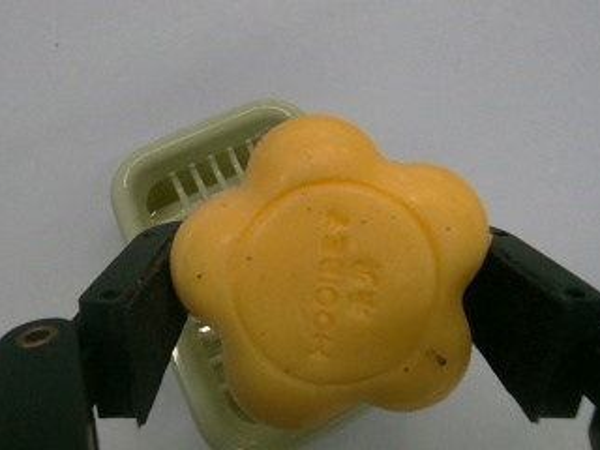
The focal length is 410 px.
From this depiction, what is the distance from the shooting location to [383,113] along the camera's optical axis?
20.5 centimetres

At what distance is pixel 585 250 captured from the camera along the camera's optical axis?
18.6 centimetres

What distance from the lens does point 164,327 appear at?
0.08 m

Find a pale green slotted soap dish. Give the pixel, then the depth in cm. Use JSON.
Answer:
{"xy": [201, 169], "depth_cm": 17.0}

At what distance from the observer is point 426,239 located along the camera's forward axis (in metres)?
0.07

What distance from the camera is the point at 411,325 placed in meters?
0.07

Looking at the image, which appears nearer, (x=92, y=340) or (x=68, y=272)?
(x=92, y=340)

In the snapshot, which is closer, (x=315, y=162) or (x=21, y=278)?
(x=315, y=162)

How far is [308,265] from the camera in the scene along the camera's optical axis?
0.07m

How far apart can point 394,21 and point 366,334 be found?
20.5 centimetres

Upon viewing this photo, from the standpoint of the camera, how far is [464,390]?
164mm

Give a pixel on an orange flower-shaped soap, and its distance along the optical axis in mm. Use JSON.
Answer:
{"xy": [332, 269], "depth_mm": 69}

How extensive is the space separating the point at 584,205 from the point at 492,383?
0.09 meters

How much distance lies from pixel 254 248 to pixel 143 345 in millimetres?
26

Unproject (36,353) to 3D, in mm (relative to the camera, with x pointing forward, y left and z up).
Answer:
(59, 40, -19)

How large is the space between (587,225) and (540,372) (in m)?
0.15

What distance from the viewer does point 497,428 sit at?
16.0 centimetres

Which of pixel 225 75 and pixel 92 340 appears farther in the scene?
pixel 225 75

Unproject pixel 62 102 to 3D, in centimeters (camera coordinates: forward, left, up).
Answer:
(19.9, 12.1, 6.3)
